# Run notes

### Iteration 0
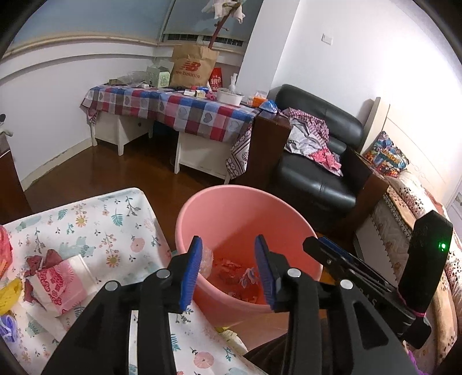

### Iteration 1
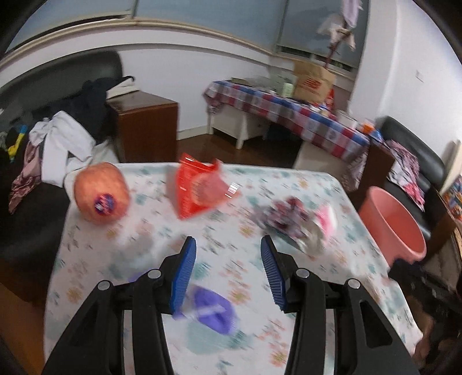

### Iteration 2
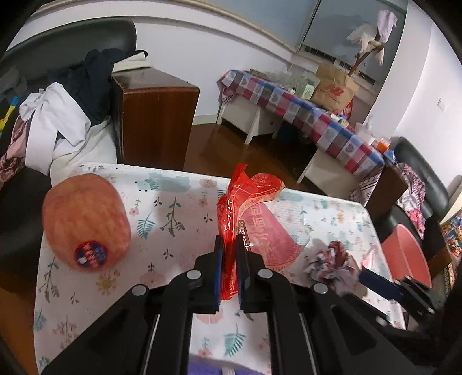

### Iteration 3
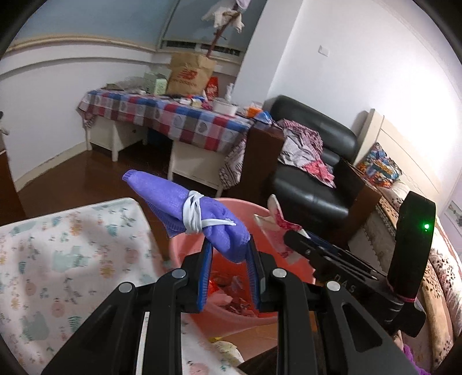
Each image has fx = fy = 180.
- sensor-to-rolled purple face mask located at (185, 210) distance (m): 0.109
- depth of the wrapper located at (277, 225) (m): 0.204
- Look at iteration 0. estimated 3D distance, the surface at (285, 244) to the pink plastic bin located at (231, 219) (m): 0.117
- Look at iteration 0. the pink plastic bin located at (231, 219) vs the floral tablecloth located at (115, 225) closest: floral tablecloth
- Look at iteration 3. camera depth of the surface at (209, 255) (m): 0.100
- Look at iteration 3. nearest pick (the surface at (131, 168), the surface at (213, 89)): surface at (131, 168)
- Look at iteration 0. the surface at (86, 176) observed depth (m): 0.910
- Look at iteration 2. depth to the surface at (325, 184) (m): 1.082
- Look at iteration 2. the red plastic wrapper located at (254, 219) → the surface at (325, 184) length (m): 1.127
